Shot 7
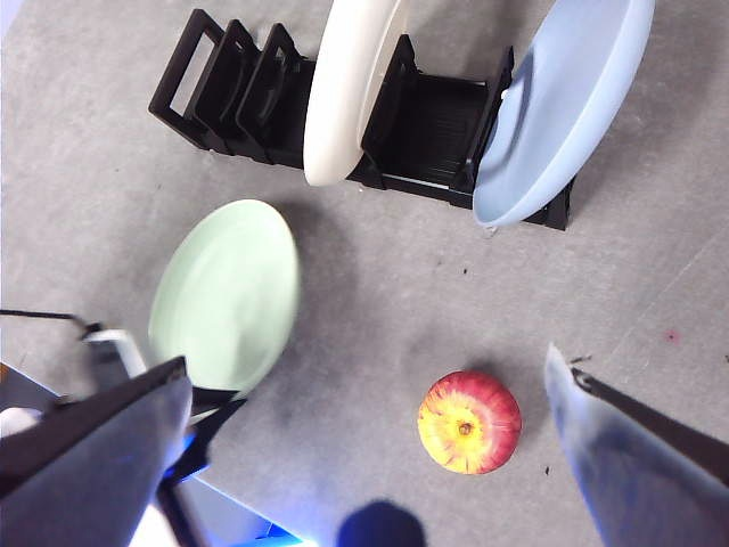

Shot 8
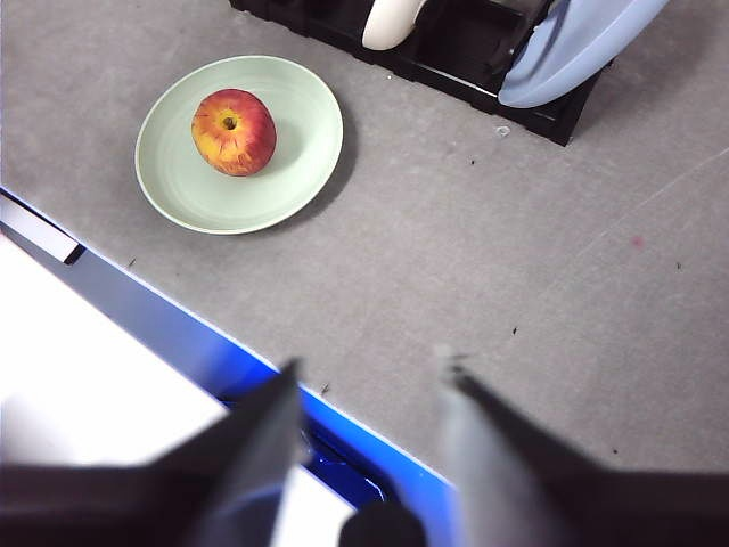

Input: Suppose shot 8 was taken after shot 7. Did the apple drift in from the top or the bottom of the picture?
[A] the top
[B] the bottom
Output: B
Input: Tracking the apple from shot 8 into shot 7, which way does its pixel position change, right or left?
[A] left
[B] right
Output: B
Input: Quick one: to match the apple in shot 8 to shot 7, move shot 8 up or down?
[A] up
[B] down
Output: B
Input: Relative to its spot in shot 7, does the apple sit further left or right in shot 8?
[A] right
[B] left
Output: B
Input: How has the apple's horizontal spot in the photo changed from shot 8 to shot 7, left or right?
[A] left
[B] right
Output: B
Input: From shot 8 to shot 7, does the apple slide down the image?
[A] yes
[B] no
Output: A
